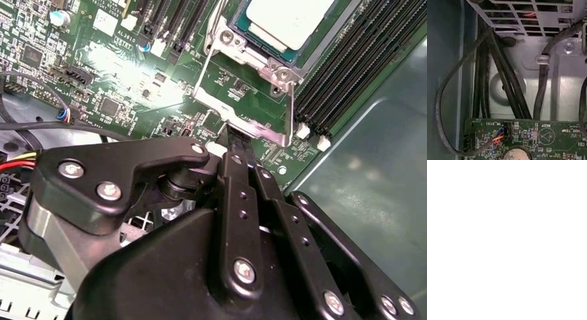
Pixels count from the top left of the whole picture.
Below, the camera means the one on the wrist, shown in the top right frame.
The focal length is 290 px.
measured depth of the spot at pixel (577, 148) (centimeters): 20
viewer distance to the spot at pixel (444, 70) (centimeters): 19
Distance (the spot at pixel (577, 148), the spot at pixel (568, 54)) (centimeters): 7
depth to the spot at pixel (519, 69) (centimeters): 23
